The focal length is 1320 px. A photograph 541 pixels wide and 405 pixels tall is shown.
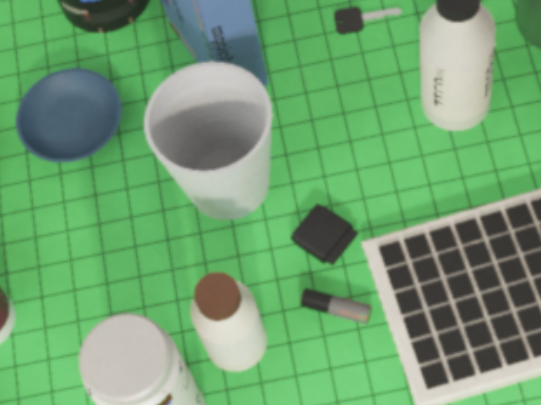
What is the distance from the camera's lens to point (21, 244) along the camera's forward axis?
3.288 ft

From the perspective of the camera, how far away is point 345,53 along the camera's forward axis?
1042 millimetres

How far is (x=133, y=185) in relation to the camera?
101.3 centimetres

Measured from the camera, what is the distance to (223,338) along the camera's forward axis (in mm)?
878

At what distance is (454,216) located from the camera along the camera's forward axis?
3.136 feet
